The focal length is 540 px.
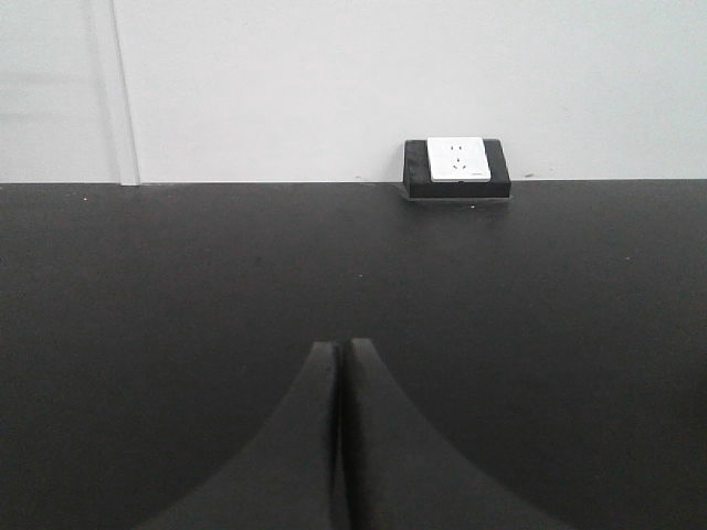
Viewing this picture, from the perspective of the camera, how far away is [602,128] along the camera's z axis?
2.800 ft

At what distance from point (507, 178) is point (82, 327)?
0.597 m

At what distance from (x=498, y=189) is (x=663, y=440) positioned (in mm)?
506

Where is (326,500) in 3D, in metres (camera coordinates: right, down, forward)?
(-0.002, 0.030, 0.064)

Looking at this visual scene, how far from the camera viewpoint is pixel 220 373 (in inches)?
15.47

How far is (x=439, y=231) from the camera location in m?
0.670

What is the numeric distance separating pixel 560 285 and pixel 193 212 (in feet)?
1.526

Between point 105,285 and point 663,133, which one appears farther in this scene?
point 663,133

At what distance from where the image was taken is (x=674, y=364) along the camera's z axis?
0.407 metres

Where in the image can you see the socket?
(458, 167)

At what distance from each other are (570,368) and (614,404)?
0.044 metres

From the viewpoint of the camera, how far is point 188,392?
14.64 inches

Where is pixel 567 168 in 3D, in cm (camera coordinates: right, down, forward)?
(36.1, -12.1, 88.0)

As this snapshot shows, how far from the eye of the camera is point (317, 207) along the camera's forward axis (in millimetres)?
759

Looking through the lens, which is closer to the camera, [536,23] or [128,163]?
[536,23]

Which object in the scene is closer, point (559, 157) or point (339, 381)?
point (339, 381)

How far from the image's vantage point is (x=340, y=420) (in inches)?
4.12

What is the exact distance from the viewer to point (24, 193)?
0.810m
